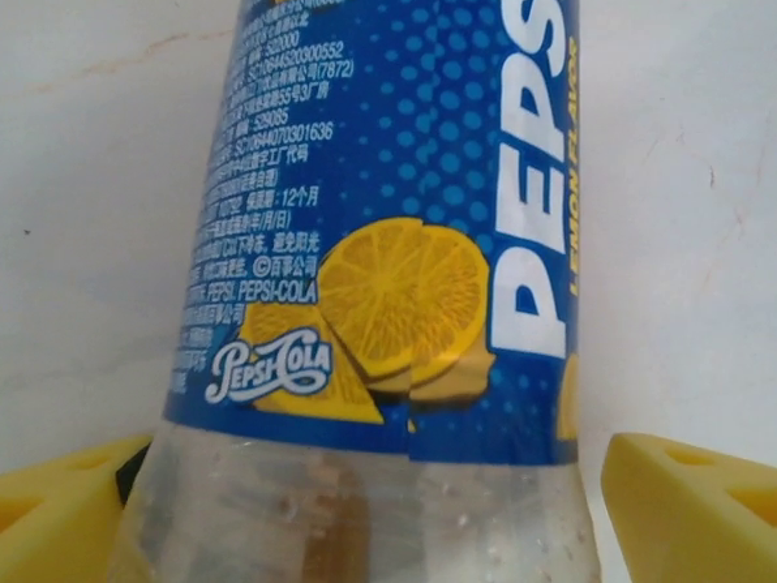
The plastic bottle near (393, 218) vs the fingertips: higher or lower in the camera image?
higher

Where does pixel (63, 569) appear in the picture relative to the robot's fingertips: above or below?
below

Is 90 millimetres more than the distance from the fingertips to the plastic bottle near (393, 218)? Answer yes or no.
yes

